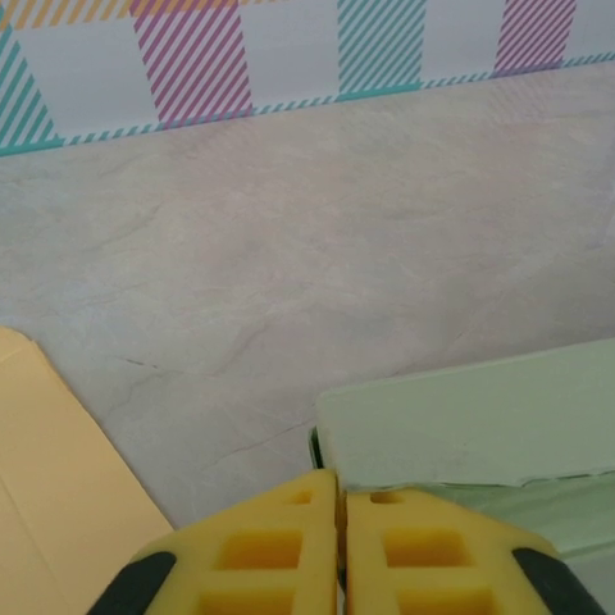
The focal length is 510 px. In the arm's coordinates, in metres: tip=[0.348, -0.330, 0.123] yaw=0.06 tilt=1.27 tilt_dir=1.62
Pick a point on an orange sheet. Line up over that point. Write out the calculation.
Orange sheet: pixel (10, 487)
Going straight down, the gripper lands at: (341, 499)
Error right in the image ≈ -0.134 m
Error up in the image ≈ 0.056 m
Image right, in the arm's axes = (cos(yaw), sin(yaw)) = (cos(0.06), sin(0.06)) = (0.998, 0.060)
Image up, in the arm's axes = (-sin(yaw), cos(yaw)) = (-0.060, 0.998)
Move = error right × image right + error up × image up = -0.134 × (0.998, 0.060) + 0.056 × (-0.060, 0.998) = (-0.137, 0.048) m
Target = tip + move = (0.348, -0.330) + (-0.137, 0.048) = (0.211, -0.282) m
Distance to move = √((-0.137)² + 0.048²) = 0.145 m
Lined up already (within 0.02 m)? 0.145 ≥ 0.02, so no
